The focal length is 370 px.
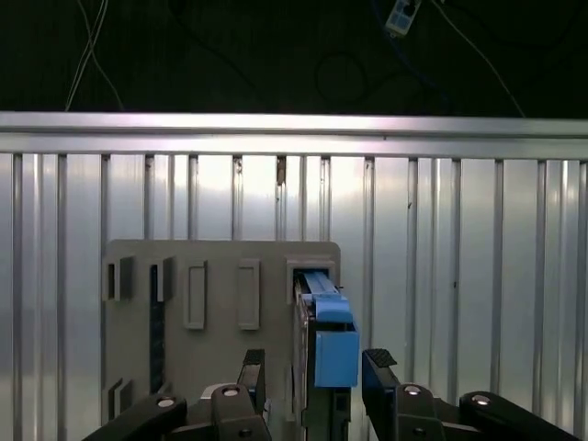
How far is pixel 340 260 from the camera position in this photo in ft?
1.085

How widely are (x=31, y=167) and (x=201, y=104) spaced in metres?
0.905

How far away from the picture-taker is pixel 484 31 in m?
1.158

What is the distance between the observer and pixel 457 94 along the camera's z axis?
45.80 inches

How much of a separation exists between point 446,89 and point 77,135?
3.738ft

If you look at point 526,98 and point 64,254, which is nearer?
point 64,254

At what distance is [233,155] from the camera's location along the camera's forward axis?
0.333m

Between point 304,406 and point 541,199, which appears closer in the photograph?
point 304,406

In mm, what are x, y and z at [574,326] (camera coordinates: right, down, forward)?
(261, 94, 333)

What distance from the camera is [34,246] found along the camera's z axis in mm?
328

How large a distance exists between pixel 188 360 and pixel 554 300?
33.7 cm

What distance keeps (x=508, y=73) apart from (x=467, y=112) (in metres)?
0.183

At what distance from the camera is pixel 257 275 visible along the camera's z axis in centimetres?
31.2

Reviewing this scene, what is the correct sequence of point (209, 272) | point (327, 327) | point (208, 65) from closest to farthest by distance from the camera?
point (327, 327)
point (209, 272)
point (208, 65)

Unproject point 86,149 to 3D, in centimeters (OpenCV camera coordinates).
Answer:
(-18.6, -6.8, 32.9)

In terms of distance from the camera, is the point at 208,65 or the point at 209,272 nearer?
the point at 209,272

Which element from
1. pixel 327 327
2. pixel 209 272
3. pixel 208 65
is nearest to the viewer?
pixel 327 327

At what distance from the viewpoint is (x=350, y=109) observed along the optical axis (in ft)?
3.825

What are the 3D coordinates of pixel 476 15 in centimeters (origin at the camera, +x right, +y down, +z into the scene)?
(59.2, -67.1, 115.6)

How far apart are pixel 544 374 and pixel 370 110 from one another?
97.3 centimetres

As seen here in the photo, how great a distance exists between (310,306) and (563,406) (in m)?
0.307

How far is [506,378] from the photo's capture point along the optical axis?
33.2 cm

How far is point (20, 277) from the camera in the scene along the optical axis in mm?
328
